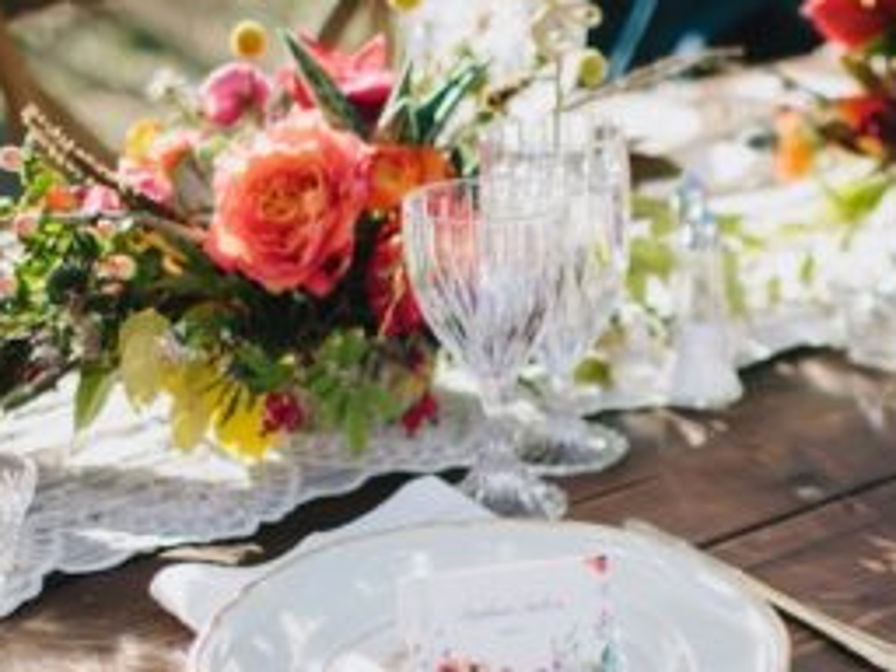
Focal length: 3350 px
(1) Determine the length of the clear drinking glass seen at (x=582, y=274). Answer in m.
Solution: 0.18
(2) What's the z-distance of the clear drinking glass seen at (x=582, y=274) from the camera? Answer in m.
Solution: 1.69
